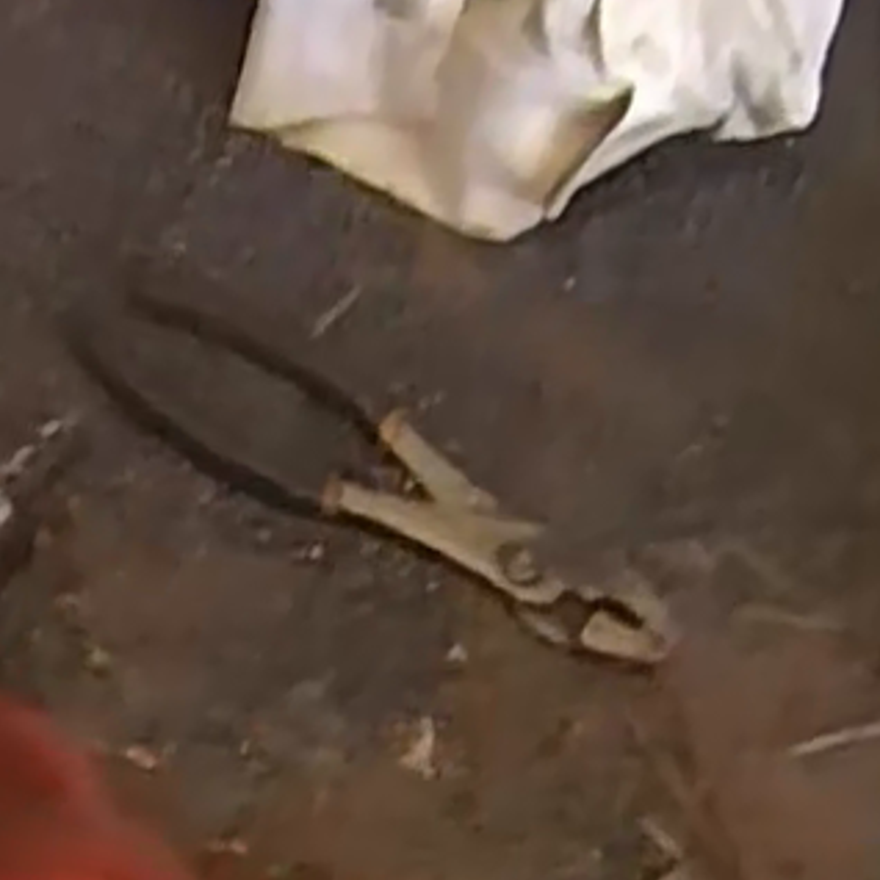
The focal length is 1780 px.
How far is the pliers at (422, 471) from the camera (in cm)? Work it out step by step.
Opposite edges: (72, 315), (666, 654)
Real size across the line of sight ≈ 20.6 cm
Apparent size = √((666 - 72)² + (654 - 315)²) = 684 px
Depth = focal length × real size / apparent size = 1780 × 20.6 / 684 = 53.6 cm
